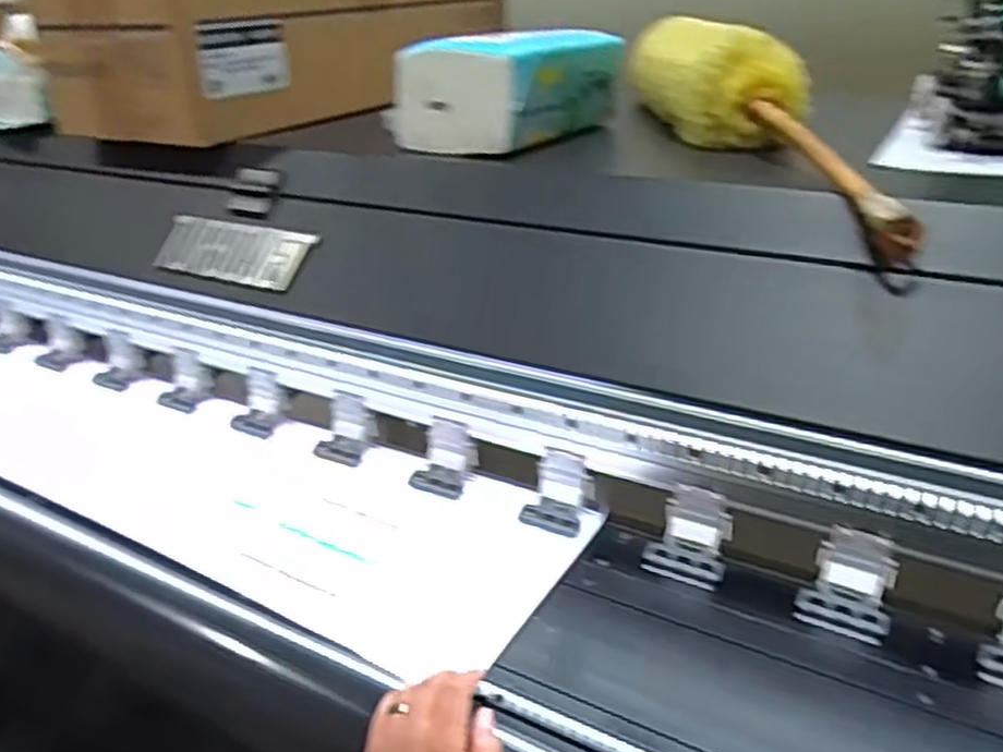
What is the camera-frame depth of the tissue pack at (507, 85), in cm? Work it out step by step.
Edge pixels: (392, 100), (617, 88)
Real size across the view: about 17.1 cm
Size in the image = sqrt((617 - 392)^2 + (100 - 88)^2) = 225 px
Focal length: about 810 px
Distance = focal length * real size / size in the image = 810 * 17.1 / 225 = 61.6 cm
